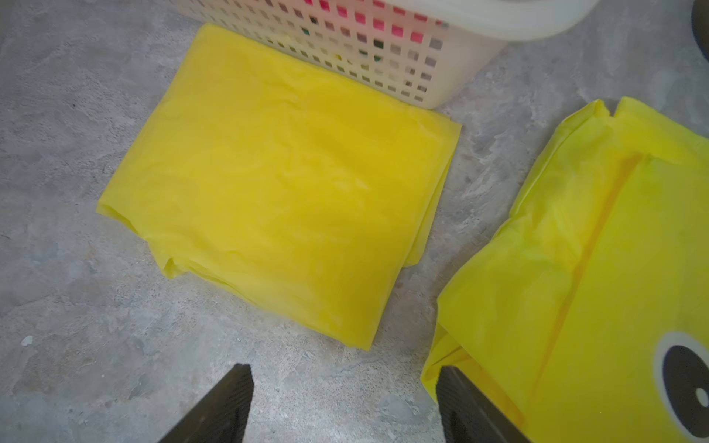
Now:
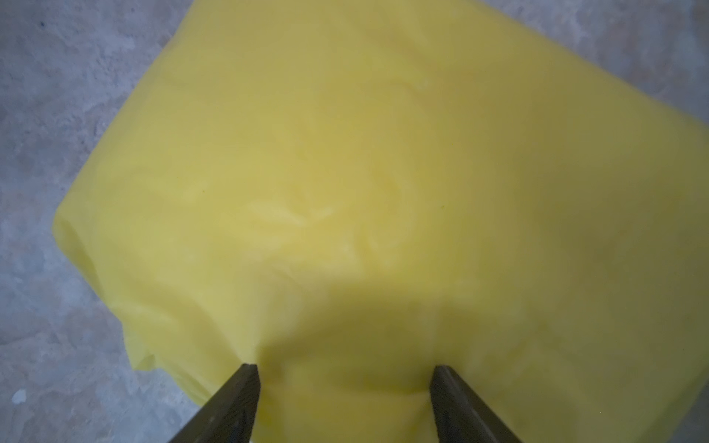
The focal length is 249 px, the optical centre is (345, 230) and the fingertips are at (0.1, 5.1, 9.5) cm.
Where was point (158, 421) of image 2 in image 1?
[128, 348]
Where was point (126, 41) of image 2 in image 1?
[129, 120]
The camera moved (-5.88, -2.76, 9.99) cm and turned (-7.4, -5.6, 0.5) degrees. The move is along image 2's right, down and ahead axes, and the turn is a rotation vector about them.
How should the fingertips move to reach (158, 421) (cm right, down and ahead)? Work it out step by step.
Same point in image 1: (128, 348)
Lens distortion: small
Without the rotation = (128, 348) rotated by (7.4, 5.6, -0.5) degrees = (177, 305)
Shift in y = 305 - 421 = -116 px
Pixels from centre = 305 - 230 = 75 px
Depth = (focal length * move down - pixels from centre * move ahead) / shift = (249 * (-2.76) - 75 * 9.99) / (-116) = (-687.24 - 749.25) / (-116) = -1436.49 / (-116) = 12.4 cm
Right of the camera ≈ -9.4 cm
Down from the camera ≈ 8.9 cm
From the fingertips = (right, down, depth) - fingertips = (-9.4, 8.9, 12.4) - (0.1, 5.1, 9.5) = (-9.5, 3.8, 2.9) cm
Is that point where the fingertips would close? no
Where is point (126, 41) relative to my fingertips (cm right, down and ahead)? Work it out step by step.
Same point in image 1: (129, 120)
Lens distortion: small
Without the rotation = (129, 120) rotated by (7.4, 5.6, -0.5) degrees = (155, 91)
Shift in y = 91 - 41 = 50 px
Pixels from centre = 91 - 230 = -139 px
Depth = (focal length * move down - pixels from centre * move ahead) / shift = (249 * (-2.76) - (-139) * 9.99) / 50 = (-687.24 - (-1388.61)) / 50 = 701.37 / 50 = 14.0 cm
Right of the camera ≈ -12.4 cm
Down from the camera ≈ -10.0 cm
From the fingertips = (right, down, depth) - fingertips = (-12.4, -10.0, 14.0) - (0.1, 5.1, 9.5) = (-12.5, -15.1, 4.5) cm
Is that point where the fingertips would close? no
